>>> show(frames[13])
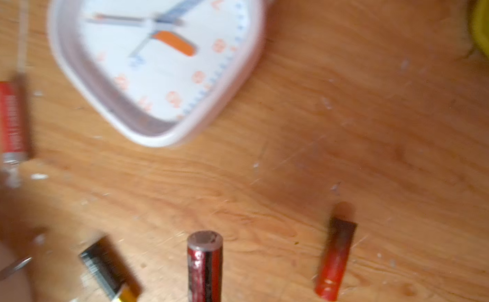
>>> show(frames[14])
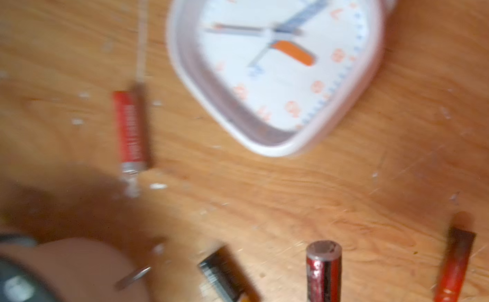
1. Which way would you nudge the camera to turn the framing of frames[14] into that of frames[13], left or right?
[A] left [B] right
[B] right
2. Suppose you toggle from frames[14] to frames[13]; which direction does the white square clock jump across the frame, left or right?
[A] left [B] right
[A] left
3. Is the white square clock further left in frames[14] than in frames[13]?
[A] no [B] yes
[A] no
